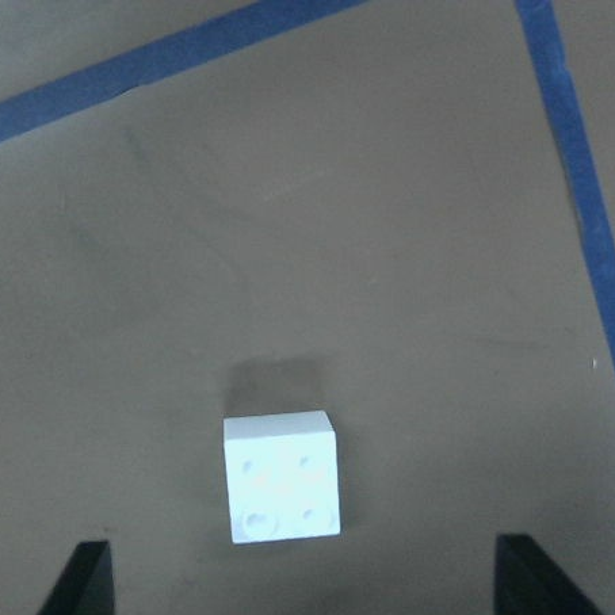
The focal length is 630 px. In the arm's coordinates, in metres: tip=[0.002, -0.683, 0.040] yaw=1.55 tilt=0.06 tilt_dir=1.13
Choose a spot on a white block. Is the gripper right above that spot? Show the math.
White block: at (282, 459)
Spot straight below the gripper: (290, 517)
Gap right in the image ≈ -0.002 m
Gap up in the image ≈ 0.017 m
Image right, in the arm's axes = (cos(yaw), sin(yaw)) = (cos(1.55), sin(1.55)) = (0.021, 1.000)
Image up, in the arm's axes = (-sin(yaw), cos(yaw)) = (-1.000, 0.021)
Move = gap right × image right + gap up × image up = -0.002 × (0.021, 1.000) + 0.017 × (-1.000, 0.021) = (-0.017, -0.002) m
Goal = tip + move = (0.002, -0.683) + (-0.017, -0.002) = (-0.015, -0.685) m
Length of the move = √((-0.017)² + (-0.002)²) = 0.017 m
Lined up (within 0.02 m)? 0.017 < 0.02, so yes
